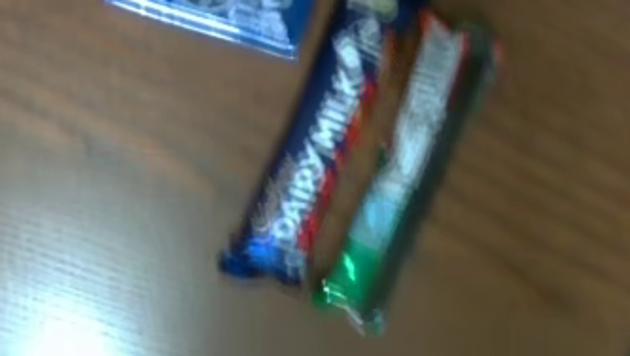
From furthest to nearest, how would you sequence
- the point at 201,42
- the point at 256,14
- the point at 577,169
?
the point at 577,169 → the point at 201,42 → the point at 256,14

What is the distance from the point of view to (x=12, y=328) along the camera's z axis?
0.26m

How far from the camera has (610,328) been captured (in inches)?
12.02

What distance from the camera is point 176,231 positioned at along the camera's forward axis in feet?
0.88

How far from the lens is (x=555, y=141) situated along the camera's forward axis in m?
0.29

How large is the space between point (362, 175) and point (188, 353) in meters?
0.11

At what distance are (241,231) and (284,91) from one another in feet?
0.21

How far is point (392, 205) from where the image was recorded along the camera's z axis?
0.850 ft

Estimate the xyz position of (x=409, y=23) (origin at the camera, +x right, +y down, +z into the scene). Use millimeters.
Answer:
(37, -61, 258)

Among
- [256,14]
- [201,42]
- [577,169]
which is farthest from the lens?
[577,169]

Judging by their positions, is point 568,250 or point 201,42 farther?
point 568,250

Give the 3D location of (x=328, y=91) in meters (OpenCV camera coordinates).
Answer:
(0.005, -0.034, 0.250)

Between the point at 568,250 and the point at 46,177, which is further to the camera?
the point at 568,250

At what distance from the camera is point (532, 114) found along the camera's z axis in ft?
0.93

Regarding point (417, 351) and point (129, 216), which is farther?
point (417, 351)

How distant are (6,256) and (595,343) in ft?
0.93

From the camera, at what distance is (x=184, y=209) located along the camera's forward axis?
0.27 m

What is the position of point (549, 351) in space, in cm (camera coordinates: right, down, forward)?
(11.5, 8.6, 30.3)

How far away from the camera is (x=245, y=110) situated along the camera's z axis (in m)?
0.27

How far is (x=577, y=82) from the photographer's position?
285mm

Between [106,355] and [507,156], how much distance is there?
0.670ft

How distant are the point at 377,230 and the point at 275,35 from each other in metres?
0.09

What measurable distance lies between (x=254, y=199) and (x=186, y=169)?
32 millimetres
